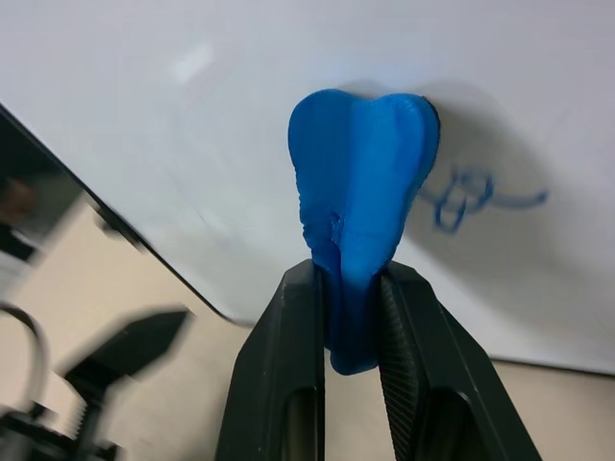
**Question:** Distance of the drawings located at <466, 200> from the lens? Reply in plain English.
**Answer:** Its depth is about 10.1 centimetres.

**Question:** Not the pixel distance, the real one: how far is the eraser located at <359, 182> from the drawings located at <466, 200>? Reply in plain English.
**Answer:** It's about 3.5 centimetres.

**Question:** How far do you reckon point <348, 24> is from point <596, 227>? Reply in plain English.
**Answer:** My estimate is 7.8 centimetres.

**Question:** Give me the depth of point <482, 129>. Reply in plain English.
**Answer:** Looks like 8.6 centimetres.

**Question:** Checking: how far is the eraser located at <359, 182> from my camera right now? Reply in plain English.
**Answer:** The eraser located at <359, 182> sits about 8.4 centimetres away.

**Question:** How far is point <397, 155> from me, looking through this camera? Reply in plain English.
**Answer:** That's 7.7 centimetres.

